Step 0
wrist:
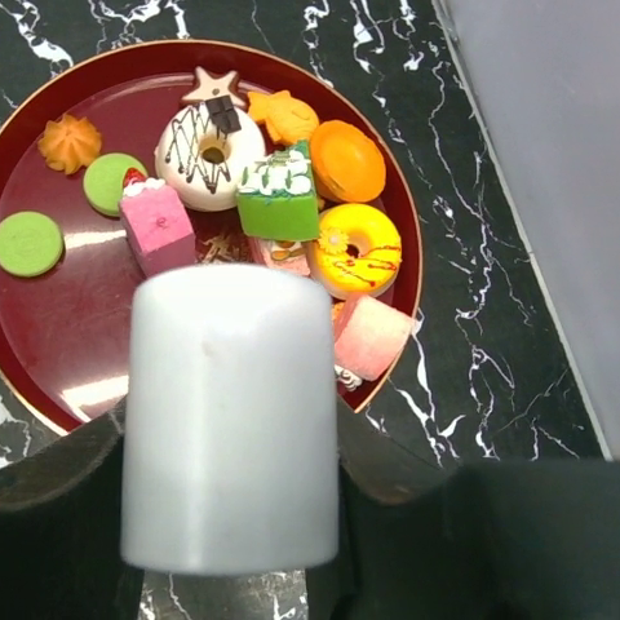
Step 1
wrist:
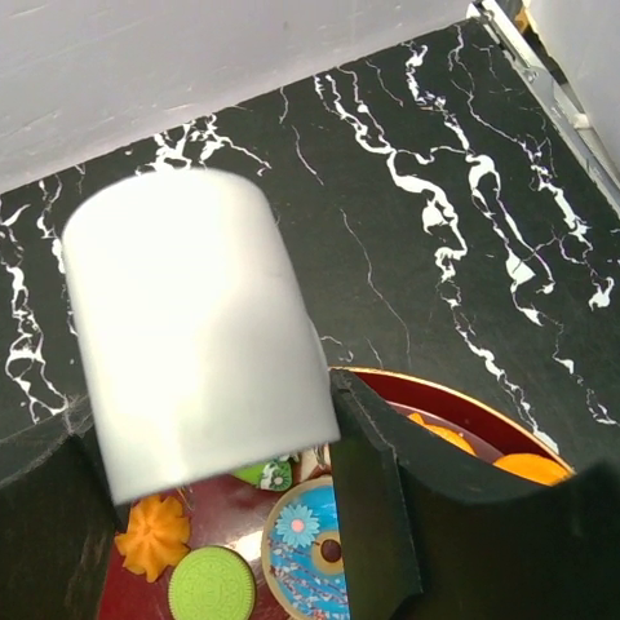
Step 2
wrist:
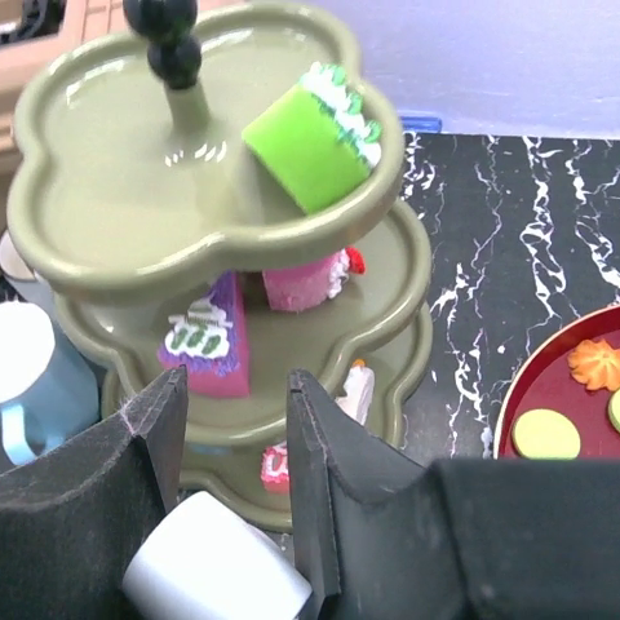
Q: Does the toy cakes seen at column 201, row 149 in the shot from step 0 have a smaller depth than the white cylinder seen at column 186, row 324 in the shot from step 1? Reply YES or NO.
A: NO.
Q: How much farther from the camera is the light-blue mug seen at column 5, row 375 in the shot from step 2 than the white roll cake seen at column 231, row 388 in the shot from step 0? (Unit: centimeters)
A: 28.6 centimetres.
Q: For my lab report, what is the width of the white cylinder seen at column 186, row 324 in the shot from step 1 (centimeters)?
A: 4.7 centimetres.
